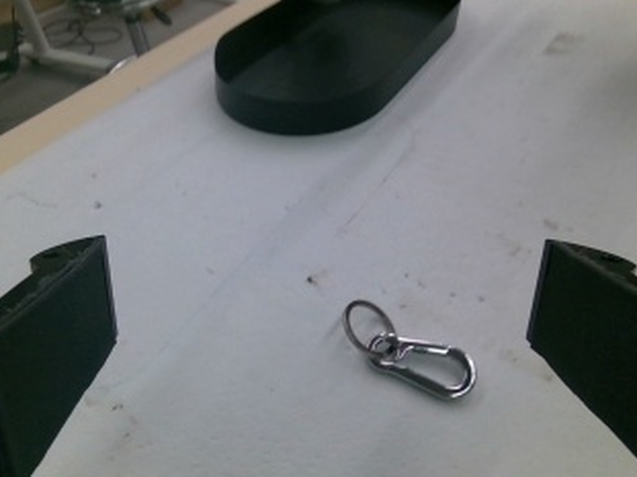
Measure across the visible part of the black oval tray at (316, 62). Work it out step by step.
Real size: about 19.2 cm
Edge pixels: (215, 69), (434, 52)
Apparent size = sqrt((434 - 215)^2 + (69 - 52)^2) = 220 px
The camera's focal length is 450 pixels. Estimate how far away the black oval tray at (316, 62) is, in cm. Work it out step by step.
Depth = focal length * real size / apparent size = 450 * 19.2 / 220 = 39.3 cm
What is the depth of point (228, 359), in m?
0.219
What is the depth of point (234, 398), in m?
0.206
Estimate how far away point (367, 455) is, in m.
0.185
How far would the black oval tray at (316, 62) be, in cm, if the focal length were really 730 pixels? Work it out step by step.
Depth = focal length * real size / apparent size = 730 * 19.2 / 220 = 63.7 cm
